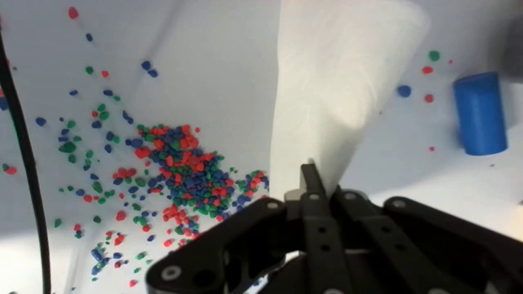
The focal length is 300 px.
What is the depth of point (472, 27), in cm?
24.9
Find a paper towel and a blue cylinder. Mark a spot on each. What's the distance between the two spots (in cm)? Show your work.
Paper towel: pixel (349, 40), depth ~ 14.5 cm
Blue cylinder: pixel (476, 88), depth ~ 23.7 cm
Difference in the image plane ~ 12.7 cm
Depth difference = 23.7 - 14.5 = 9.2 cm
Distance = sqrt(difference in the image plane**2 + depth difference**2) = sqrt(12.7**2 + 9.2**2) = 15.7 cm
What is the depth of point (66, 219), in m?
0.257
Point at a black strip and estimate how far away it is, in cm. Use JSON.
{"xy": [6, 78], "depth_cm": 23.1}
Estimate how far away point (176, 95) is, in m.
0.243
